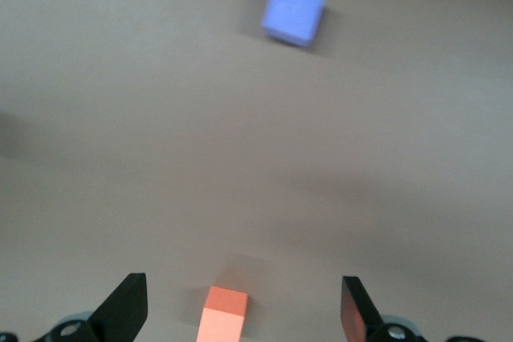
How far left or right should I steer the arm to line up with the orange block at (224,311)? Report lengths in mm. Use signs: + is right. -52
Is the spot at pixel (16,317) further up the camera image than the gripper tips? no
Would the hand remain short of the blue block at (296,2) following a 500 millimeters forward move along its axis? no
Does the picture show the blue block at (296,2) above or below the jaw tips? above
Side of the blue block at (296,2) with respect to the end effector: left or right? right
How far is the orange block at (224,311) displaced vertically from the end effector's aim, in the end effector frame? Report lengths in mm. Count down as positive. 197
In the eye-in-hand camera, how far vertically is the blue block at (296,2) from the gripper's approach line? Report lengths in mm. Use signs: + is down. -220
